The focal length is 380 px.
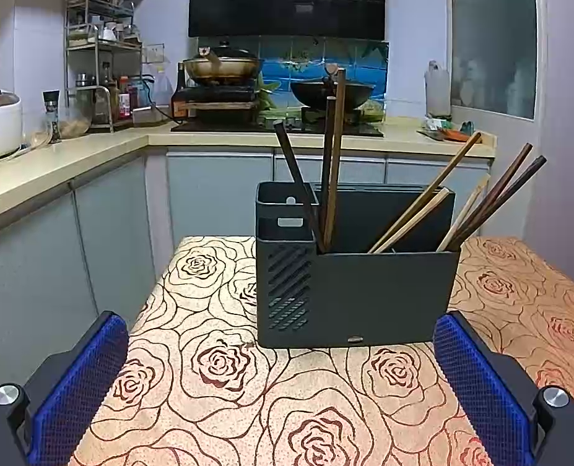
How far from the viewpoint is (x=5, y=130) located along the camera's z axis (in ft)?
2.715

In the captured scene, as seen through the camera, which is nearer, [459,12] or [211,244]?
[211,244]

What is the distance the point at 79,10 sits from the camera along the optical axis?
3.663ft

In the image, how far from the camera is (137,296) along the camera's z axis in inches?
48.17

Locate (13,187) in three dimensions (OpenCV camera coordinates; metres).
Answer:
(-0.514, -0.078, 0.580)

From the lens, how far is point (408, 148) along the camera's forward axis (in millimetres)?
1165

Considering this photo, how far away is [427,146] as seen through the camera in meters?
1.160

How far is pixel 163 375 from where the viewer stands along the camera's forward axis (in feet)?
1.136

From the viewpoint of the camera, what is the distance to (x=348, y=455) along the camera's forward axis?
0.872ft

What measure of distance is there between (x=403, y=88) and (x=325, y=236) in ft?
4.921

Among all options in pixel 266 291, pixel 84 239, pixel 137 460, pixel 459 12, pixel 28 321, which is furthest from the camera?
pixel 459 12

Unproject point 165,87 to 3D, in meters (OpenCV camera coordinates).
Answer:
(-0.563, -0.671, 1.619)

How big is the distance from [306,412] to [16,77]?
126.5cm

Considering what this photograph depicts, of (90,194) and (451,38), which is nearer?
(90,194)

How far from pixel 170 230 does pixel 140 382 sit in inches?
40.86

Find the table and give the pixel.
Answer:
(254, 426)

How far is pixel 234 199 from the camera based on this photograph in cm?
126.3

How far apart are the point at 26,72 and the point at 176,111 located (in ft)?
2.382
